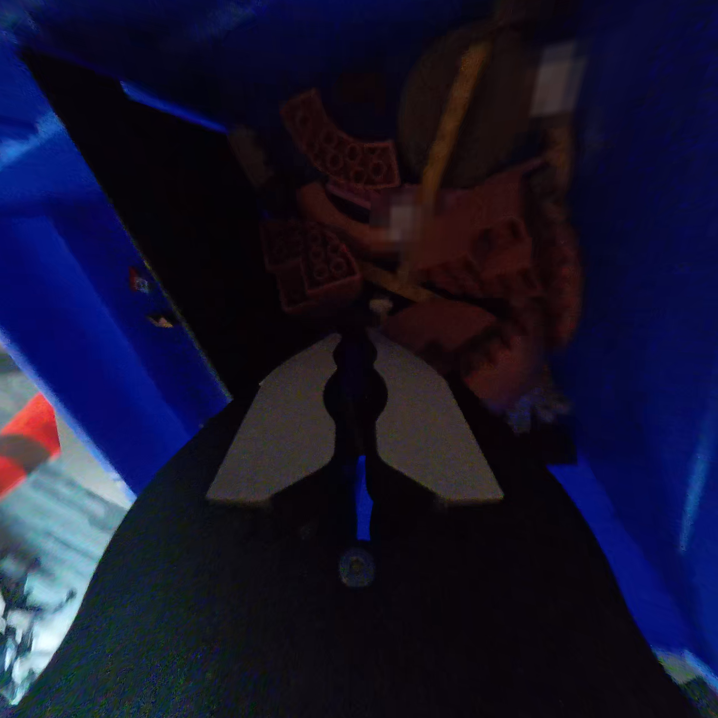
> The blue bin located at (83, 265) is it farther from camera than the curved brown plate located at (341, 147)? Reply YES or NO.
YES
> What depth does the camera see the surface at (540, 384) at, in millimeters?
I'd say 150 mm.
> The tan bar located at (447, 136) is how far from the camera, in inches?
Maybe 4.3 in.
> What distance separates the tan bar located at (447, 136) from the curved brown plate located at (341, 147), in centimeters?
It comes to 4.1 cm.
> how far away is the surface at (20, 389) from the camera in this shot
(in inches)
The camera is 57.8 in from the surface at (20, 389).
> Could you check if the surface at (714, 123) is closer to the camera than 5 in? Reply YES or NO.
YES
